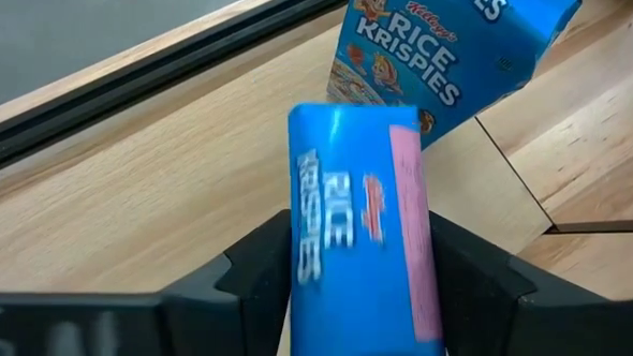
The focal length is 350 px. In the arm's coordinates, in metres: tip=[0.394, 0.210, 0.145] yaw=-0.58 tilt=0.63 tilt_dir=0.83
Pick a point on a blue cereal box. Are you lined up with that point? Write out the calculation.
Blue cereal box: at (451, 30)
Where the gripper would land if lowered vertically: (360, 226)
Offset right in the picture ≈ 0.035 m
Offset up in the picture ≈ 0.071 m
Picture right, in the arm's axes = (cos(yaw), sin(yaw)) = (cos(-0.58), sin(-0.58)) = (0.836, -0.548)
Picture up, in the arm's axes = (-sin(yaw), cos(yaw)) = (0.548, 0.836)
Move = offset right · picture right + offset up · picture up = 0.035 · (0.836, -0.548) + 0.071 · (0.548, 0.836) = (0.068, 0.040) m
Target = tip + move = (0.394, 0.210) + (0.068, 0.040) = (0.462, 0.250) m
Distance to move = √(0.068² + 0.040²) = 0.079 m
Lined up (within 0.02 m)? 0.079 ≥ 0.02, so no
